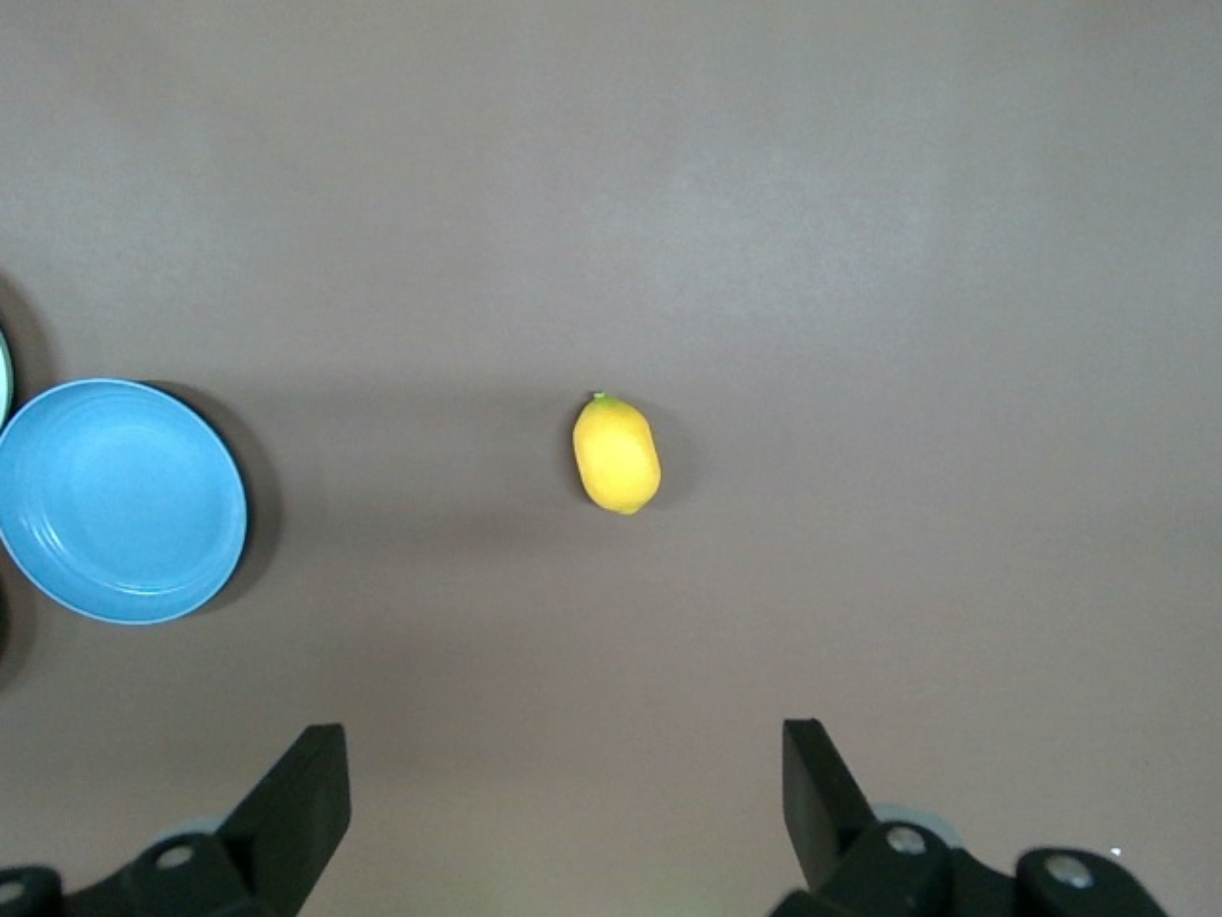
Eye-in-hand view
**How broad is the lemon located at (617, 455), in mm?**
62 mm

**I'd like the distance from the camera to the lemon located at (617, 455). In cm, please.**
53.1 cm

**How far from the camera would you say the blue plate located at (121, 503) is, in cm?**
58.7 cm

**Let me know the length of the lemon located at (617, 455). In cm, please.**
9.6 cm

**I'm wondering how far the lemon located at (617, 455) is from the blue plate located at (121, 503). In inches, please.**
15.9 in

